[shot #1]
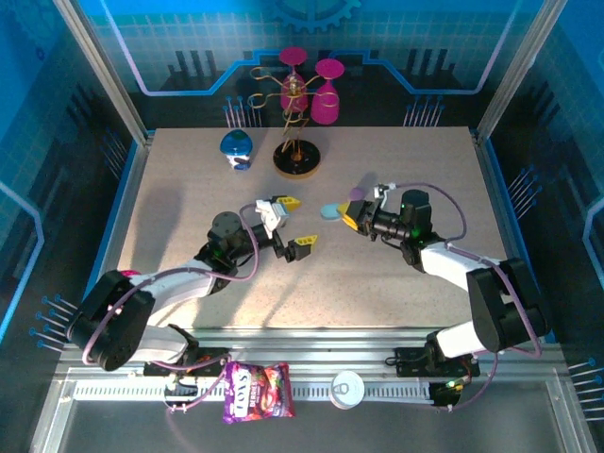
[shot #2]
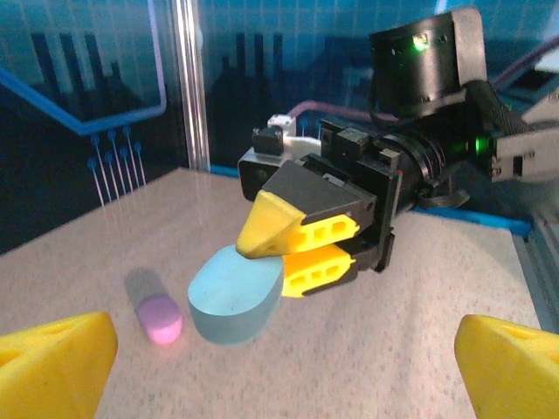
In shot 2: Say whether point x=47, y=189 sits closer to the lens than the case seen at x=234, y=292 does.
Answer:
no
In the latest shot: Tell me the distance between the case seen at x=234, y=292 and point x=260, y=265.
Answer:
0.022m
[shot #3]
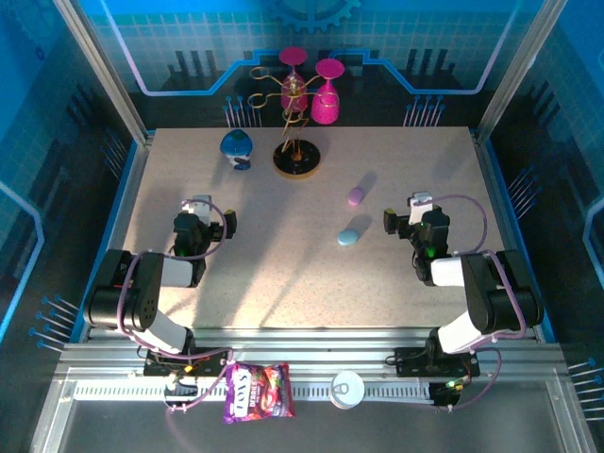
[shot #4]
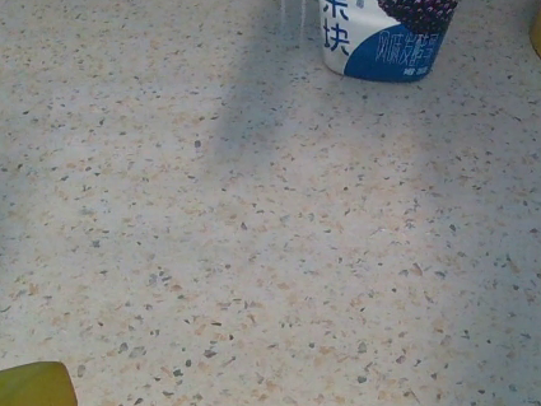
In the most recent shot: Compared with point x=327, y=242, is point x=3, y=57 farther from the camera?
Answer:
yes
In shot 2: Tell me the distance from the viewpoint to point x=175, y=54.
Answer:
0.740m
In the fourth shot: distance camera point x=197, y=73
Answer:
0.289m
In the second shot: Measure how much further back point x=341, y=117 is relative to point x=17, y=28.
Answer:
0.219m
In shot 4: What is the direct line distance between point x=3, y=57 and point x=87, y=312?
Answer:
0.190m
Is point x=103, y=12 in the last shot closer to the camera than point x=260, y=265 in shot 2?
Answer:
no
